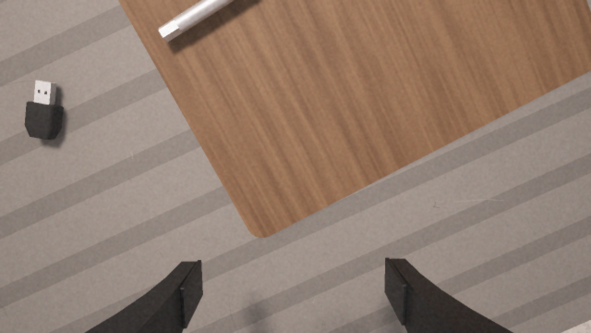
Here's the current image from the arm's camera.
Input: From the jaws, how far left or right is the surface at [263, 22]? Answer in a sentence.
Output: The side offset from the fingertips to the surface at [263, 22] works out to 16 millimetres left.
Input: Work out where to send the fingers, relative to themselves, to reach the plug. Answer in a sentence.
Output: Relative to the gripper's fingertips, the plug is positioned 133 millimetres left, 61 millimetres up and 69 millimetres forward.
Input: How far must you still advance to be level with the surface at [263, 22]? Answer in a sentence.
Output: The fingertips would draw level with the surface at [263, 22] after a forward move of 83 millimetres.
